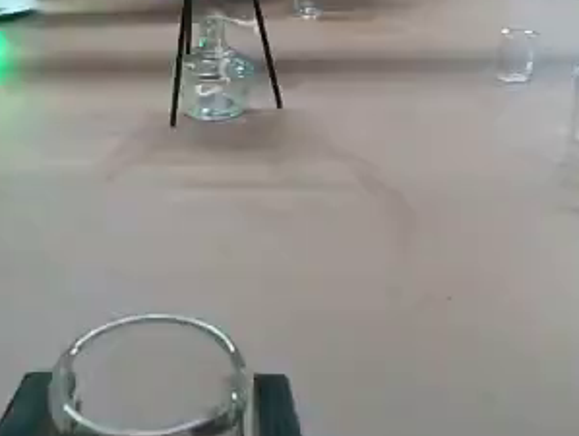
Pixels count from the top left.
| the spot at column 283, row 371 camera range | 0.371 metres. |
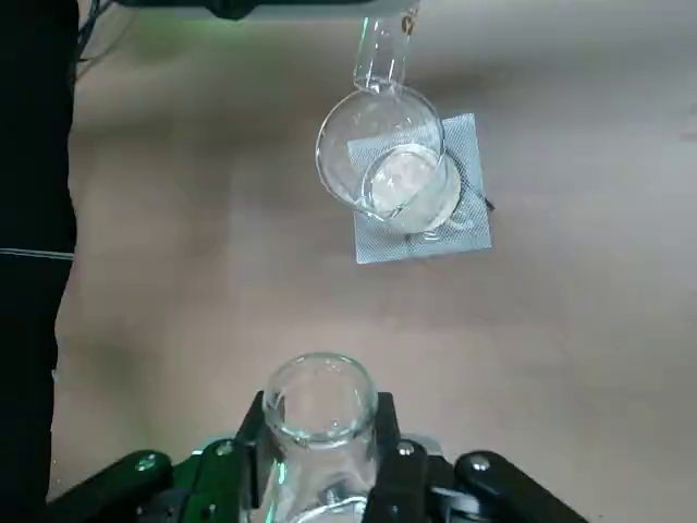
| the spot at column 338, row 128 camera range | 0.308 metres. |
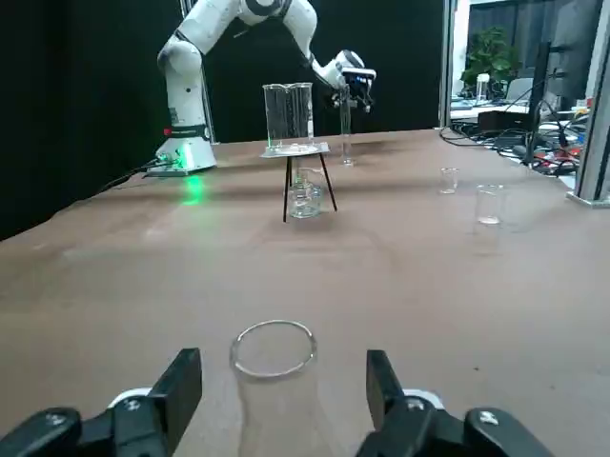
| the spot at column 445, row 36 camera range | 1.647 metres. |
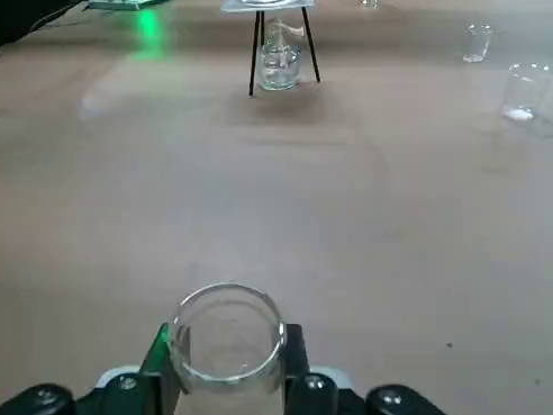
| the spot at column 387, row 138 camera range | 0.542 metres. |
